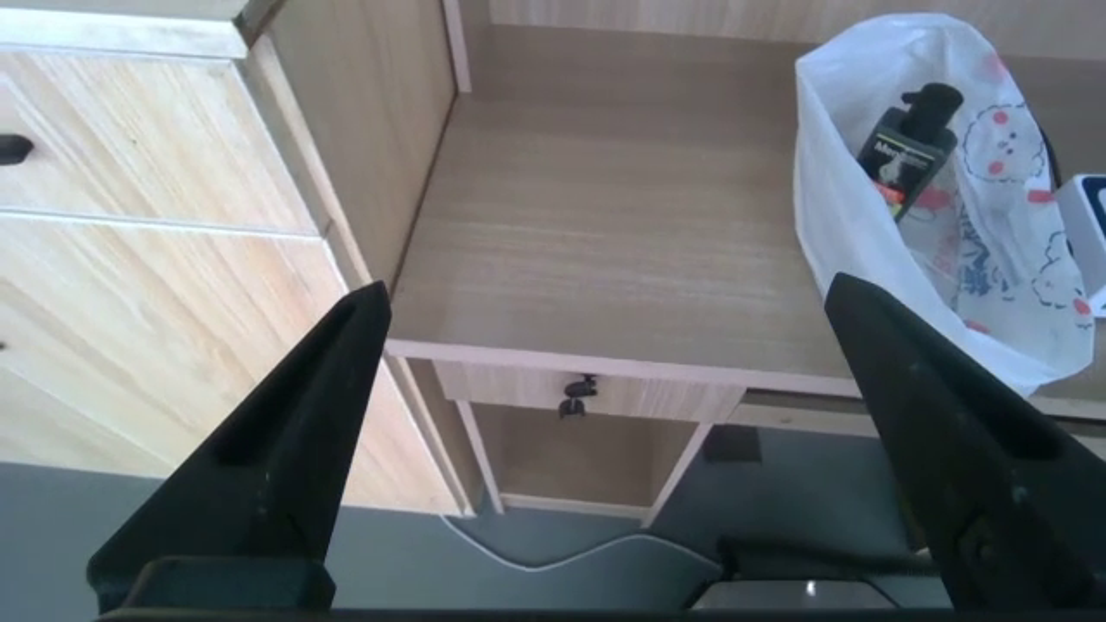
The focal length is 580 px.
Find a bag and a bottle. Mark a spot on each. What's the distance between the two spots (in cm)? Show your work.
Bag: pixel (973, 261), depth ≈ 48.8 cm
Bottle: pixel (911, 140), depth ≈ 44.8 cm
Difference across the image ≈ 12.1 cm
Depth difference = 48.8 − 44.8 = 4.0 cm
Distance = √(difference across the image² + depth difference²) = √(12.1² + 4.0²) = 12.7 cm
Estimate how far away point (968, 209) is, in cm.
49.4
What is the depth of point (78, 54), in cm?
27.2
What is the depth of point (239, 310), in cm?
46.1
